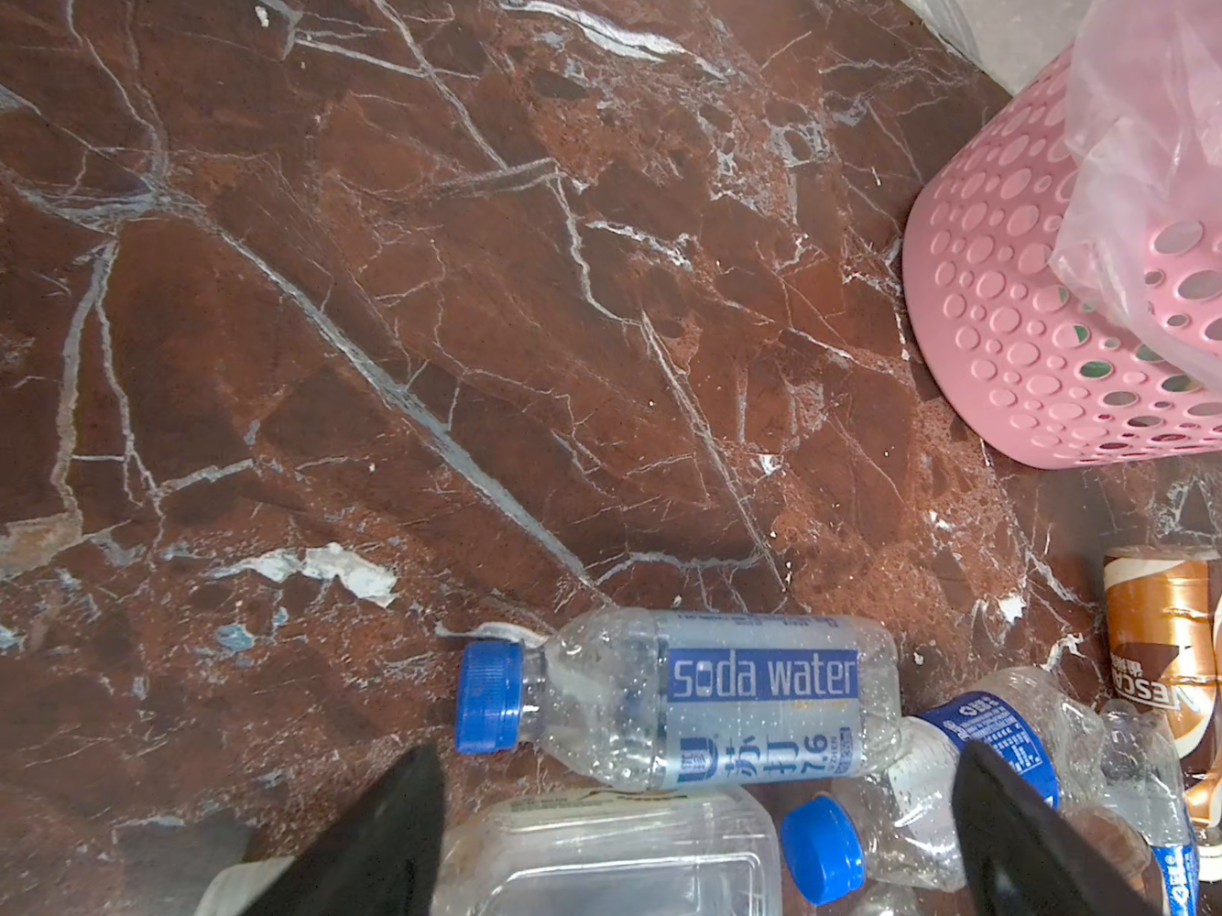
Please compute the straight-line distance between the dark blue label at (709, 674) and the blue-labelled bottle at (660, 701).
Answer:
~0.019 m
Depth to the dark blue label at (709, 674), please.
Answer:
It's 0.211 m away.
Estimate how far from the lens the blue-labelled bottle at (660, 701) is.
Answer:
Close to 0.203 m.
